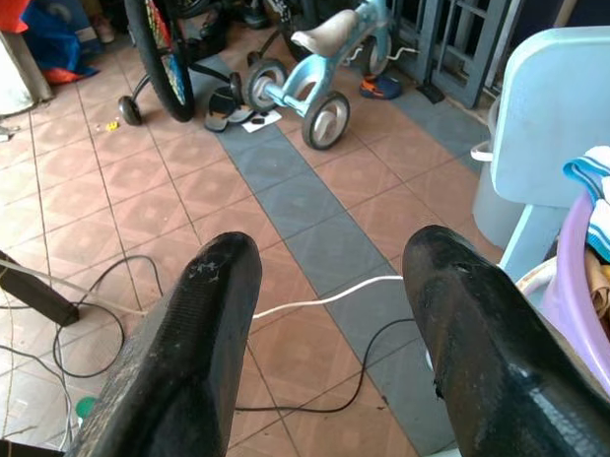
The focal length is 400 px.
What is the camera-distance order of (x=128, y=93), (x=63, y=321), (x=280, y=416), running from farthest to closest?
(x=128, y=93)
(x=63, y=321)
(x=280, y=416)

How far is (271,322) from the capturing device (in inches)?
36.64

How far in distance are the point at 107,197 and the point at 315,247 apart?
64.9 cm

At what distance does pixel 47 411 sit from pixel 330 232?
0.749m

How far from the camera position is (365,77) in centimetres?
134.4

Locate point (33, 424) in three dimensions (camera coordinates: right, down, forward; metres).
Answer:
(-0.568, 0.411, 0.841)

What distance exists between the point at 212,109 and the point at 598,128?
1.158 m

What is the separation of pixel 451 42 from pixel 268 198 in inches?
29.41

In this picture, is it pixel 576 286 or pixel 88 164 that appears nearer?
pixel 576 286

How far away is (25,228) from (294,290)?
81.9cm

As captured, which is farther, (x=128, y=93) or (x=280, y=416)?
(x=128, y=93)

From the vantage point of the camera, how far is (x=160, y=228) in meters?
1.107

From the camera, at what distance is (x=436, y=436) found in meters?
0.766

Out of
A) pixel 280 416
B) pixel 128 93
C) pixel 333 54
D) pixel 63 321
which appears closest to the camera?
pixel 280 416

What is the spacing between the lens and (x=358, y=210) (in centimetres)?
107.9

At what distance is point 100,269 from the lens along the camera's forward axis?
1.048 metres

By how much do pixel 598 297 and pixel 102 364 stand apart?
952 millimetres

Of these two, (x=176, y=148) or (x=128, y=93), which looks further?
(x=128, y=93)

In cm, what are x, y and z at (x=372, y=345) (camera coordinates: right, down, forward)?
(14.7, 25.7, 87.7)

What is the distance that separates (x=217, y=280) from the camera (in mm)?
71

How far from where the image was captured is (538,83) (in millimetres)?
364

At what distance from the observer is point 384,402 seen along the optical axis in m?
0.811

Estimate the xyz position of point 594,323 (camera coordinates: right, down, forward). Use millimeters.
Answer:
(171, 56, 232)
